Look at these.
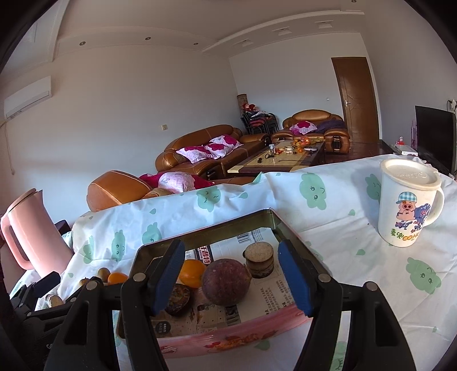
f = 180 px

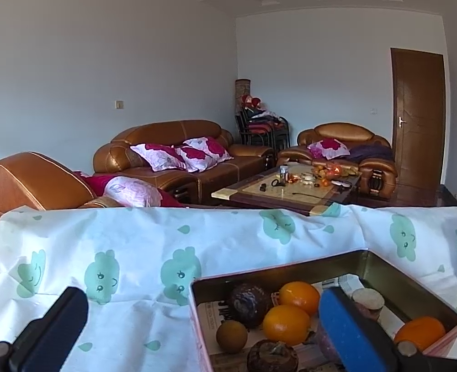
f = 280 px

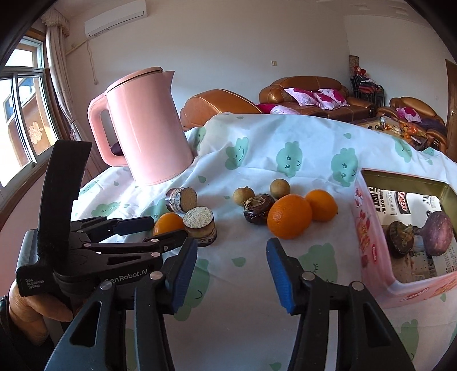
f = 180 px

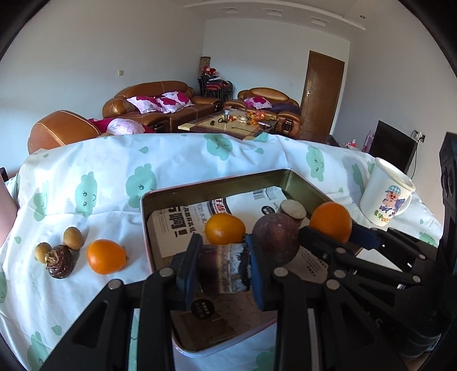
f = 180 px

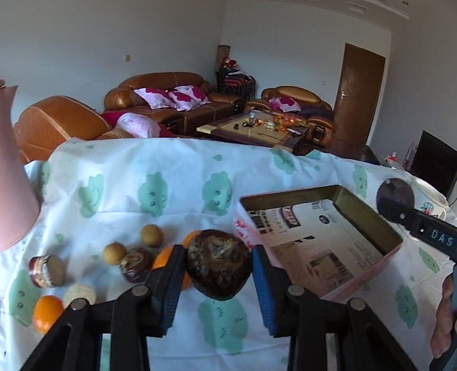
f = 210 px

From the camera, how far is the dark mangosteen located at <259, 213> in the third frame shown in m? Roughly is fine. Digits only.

0.2

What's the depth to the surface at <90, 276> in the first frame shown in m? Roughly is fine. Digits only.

0.2

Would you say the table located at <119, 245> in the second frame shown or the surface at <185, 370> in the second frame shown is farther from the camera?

table located at <119, 245> in the second frame shown

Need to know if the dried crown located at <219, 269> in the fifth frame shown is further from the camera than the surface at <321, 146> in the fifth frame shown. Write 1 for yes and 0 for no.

0

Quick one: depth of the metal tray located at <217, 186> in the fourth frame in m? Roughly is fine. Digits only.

0.2

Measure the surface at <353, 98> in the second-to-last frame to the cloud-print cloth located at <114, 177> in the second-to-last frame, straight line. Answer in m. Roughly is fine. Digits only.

4.0

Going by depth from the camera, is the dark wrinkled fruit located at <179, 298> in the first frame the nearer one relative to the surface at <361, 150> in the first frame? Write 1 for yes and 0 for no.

1

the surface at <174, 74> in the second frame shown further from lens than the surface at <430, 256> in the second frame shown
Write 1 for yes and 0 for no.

1

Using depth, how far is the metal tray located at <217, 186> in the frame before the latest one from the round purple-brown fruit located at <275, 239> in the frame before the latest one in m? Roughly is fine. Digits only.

0.1

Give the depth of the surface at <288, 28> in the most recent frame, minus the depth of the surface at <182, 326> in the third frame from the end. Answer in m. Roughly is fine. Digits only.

3.2

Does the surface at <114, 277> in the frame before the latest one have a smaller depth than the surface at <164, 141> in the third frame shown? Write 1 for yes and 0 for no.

1

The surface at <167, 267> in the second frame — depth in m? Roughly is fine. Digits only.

0.3

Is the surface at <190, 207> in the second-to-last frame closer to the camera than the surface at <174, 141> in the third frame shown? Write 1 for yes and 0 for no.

1

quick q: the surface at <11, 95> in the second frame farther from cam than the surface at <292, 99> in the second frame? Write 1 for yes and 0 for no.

0

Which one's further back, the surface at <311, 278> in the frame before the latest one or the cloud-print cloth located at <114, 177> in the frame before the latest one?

cloud-print cloth located at <114, 177> in the frame before the latest one

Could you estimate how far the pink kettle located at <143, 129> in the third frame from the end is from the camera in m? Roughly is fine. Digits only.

0.3

